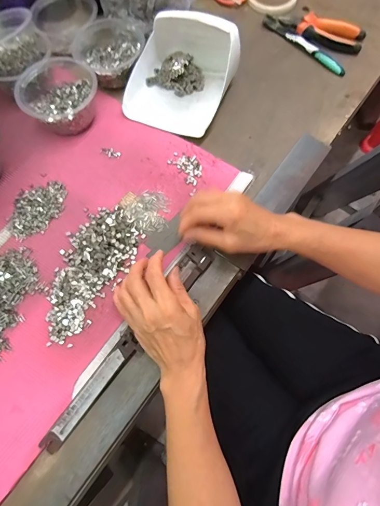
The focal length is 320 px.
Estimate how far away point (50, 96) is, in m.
0.465
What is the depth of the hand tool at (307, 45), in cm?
56.6
